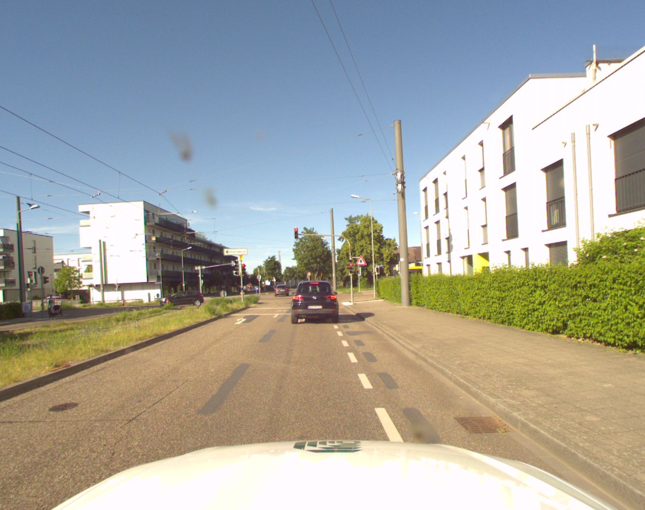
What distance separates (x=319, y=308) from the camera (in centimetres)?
1510

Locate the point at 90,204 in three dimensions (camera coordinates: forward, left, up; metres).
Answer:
(68.22, 38.28, 8.04)

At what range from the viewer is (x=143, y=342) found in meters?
10.5

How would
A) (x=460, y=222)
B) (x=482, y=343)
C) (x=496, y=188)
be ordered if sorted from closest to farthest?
(x=482, y=343) → (x=496, y=188) → (x=460, y=222)

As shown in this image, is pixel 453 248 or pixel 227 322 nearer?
pixel 227 322

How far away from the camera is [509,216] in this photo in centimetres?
1887

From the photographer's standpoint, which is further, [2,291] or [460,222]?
[2,291]

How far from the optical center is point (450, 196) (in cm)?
2582

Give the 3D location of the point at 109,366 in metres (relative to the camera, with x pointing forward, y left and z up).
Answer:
(7.52, 3.97, -2.06)

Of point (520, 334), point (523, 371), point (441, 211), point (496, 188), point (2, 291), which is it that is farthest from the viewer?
point (2, 291)

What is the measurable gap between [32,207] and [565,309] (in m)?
37.2

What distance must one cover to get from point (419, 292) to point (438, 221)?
8698 mm

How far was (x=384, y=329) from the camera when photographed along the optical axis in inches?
480

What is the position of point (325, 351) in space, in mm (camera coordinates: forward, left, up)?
(9116, -74, -2150)

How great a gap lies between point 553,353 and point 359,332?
6.08 meters

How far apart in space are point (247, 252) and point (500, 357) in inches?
1003

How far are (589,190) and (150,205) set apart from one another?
226ft

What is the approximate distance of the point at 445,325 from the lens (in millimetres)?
12131

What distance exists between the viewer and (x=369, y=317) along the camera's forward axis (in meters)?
16.5

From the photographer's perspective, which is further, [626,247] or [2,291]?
[2,291]

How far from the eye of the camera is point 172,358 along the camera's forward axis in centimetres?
835

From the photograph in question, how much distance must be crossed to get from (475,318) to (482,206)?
9.64 m

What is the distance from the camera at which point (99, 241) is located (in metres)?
67.5
